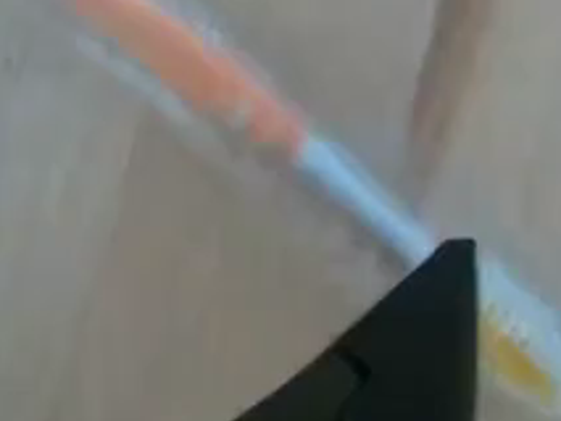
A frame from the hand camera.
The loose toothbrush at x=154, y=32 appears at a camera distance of 159 millimeters.
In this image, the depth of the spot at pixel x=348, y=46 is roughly 160 millimeters.
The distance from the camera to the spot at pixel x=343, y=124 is 159 millimeters.
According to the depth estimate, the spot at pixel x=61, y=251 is 155 millimeters from the camera.
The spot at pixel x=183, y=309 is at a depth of 156 millimeters.
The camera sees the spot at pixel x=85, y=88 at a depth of 157 millimeters.
